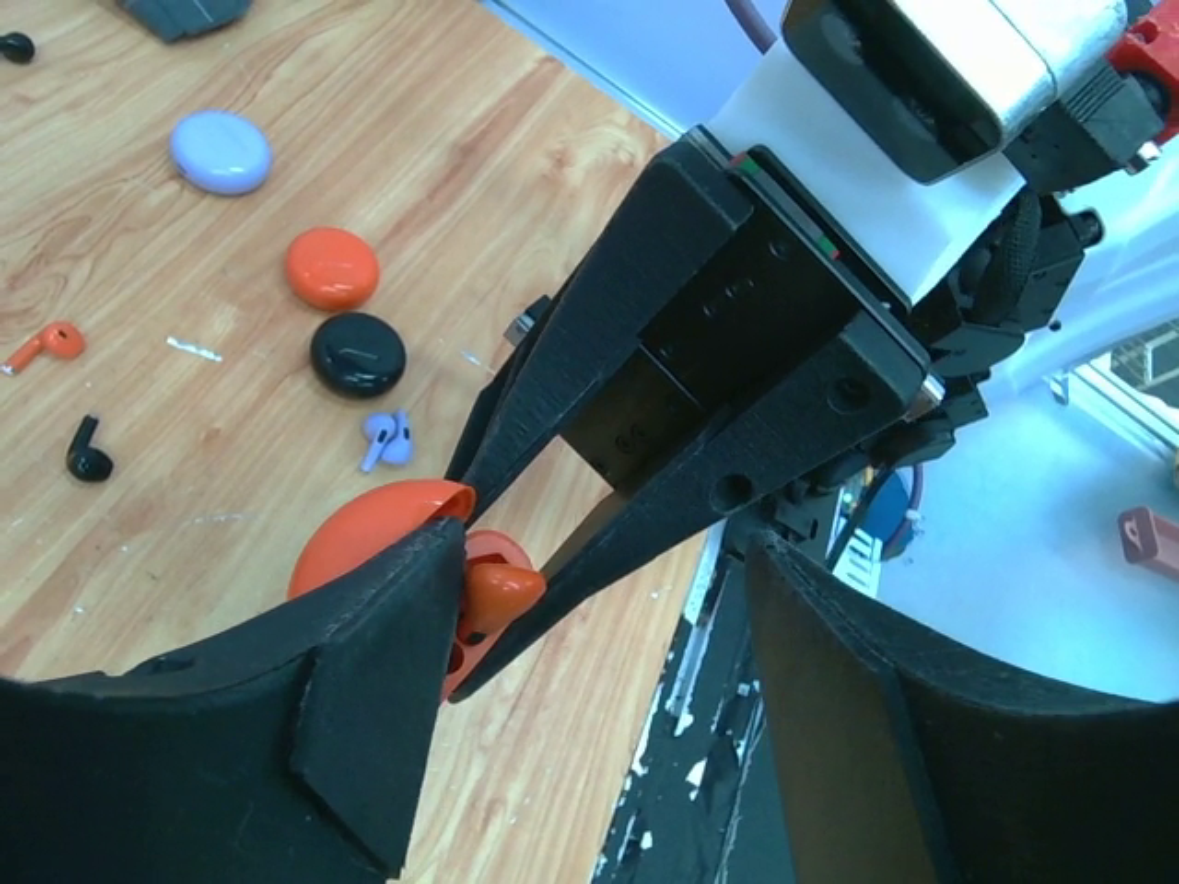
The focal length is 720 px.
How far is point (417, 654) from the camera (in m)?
0.119
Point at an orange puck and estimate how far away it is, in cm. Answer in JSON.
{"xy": [334, 271], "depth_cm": 38.7}
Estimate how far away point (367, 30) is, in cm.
49.9
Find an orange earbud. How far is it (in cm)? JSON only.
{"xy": [59, 339], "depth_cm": 32.4}
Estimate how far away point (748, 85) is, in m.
0.145
